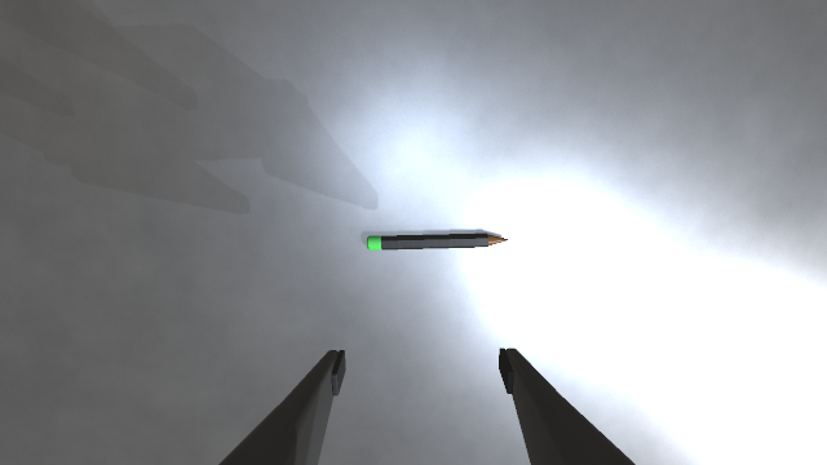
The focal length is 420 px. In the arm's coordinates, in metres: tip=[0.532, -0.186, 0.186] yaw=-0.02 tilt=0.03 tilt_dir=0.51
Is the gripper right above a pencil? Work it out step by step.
Pencil: at (432, 242)
Going straight down, the gripper lands at: (415, 269)
Gap right in the image ≈ 0.010 m
Gap up in the image ≈ 0.020 m
Image right, in the arm's axes = (cos(yaw), sin(yaw)) = (cos(-0.02), sin(-0.02)) = (1.000, -0.020)
Image up, in the arm's axes = (-sin(yaw), cos(yaw)) = (0.020, 1.000)
Move = gap right · image right + gap up · image up = 0.010 · (1.000, -0.020) + 0.020 · (0.020, 1.000) = (0.010, 0.020) m
Goal = tip + move = (0.532, -0.186) + (0.010, 0.020) = (0.542, -0.166) m
Length of the move = √(0.010² + 0.020²) = 0.022 m
Lined up (within 0.02 m)? 0.022 ≥ 0.02, so no
